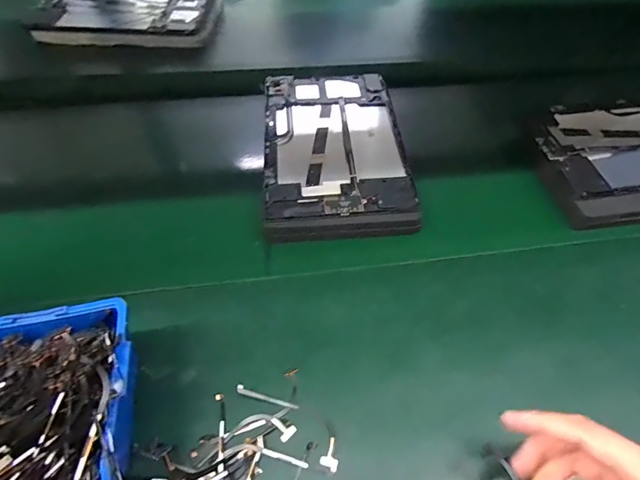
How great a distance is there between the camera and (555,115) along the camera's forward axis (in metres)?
0.484

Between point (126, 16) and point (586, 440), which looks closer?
point (586, 440)

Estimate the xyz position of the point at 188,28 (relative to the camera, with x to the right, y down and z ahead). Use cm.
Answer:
(-19.3, -31.4, 62.7)

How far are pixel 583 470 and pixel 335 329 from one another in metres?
0.192

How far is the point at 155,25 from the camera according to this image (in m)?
0.625

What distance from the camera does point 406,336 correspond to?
1.109 feet

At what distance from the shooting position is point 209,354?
1.087 feet

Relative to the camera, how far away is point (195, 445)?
0.292 meters

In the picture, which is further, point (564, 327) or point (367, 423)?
point (564, 327)

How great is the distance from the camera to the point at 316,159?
0.441 m

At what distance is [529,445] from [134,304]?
1.056ft

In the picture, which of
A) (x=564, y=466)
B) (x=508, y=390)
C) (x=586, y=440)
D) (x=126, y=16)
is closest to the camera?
(x=586, y=440)

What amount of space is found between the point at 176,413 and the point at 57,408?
85mm

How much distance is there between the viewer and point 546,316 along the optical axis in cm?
34.8

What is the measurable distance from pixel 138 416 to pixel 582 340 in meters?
0.363

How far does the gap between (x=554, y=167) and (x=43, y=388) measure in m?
0.483

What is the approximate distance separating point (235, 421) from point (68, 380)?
109 millimetres

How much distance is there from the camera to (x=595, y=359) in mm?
326

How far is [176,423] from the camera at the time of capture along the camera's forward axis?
30.3 cm

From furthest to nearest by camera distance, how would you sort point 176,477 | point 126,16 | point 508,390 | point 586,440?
point 126,16, point 508,390, point 176,477, point 586,440

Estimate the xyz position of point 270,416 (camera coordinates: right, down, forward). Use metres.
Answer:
(-0.035, 0.128, 0.299)

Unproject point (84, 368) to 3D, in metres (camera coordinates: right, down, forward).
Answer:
(-0.136, 0.075, 0.252)
